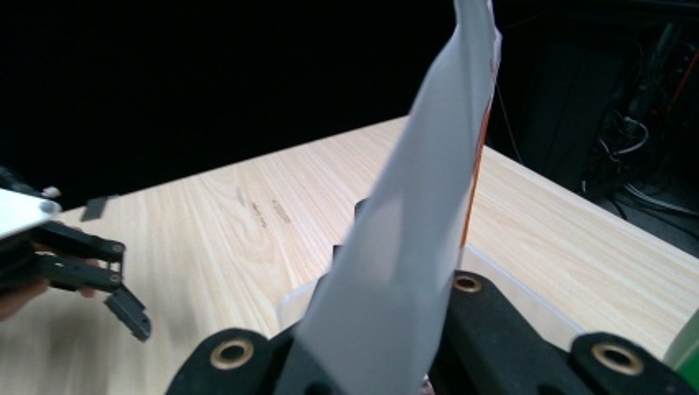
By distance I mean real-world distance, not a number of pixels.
How distant is the point at (x=523, y=357) from the point at (x=501, y=81)? Tell me briefly. Answer: Estimated: 1.46 metres.
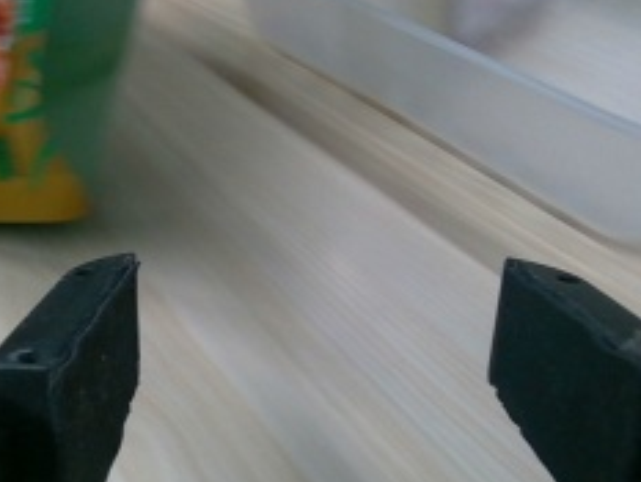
How distant is the point at (x=177, y=78) from the point at (x=576, y=307)? Tell me briefly. Answer: Estimated: 0.24 metres.
